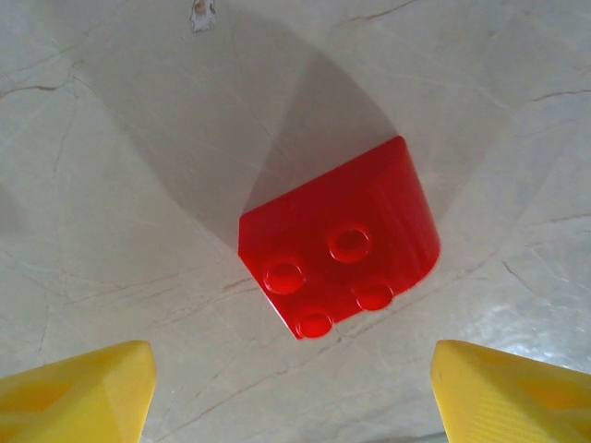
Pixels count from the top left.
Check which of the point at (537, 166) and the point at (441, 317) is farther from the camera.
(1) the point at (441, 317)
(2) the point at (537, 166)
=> 1
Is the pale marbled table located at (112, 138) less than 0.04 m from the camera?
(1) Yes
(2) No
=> 2
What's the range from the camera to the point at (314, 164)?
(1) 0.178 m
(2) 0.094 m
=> 2
